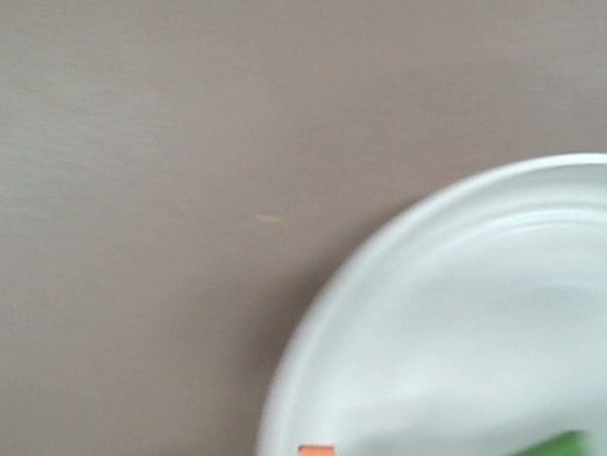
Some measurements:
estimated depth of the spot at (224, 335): 22.1 cm.
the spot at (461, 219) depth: 20.9 cm.
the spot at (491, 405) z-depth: 21.9 cm.
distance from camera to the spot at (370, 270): 20.3 cm.
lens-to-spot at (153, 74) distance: 22.0 cm.
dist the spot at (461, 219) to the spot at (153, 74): 10.5 cm.
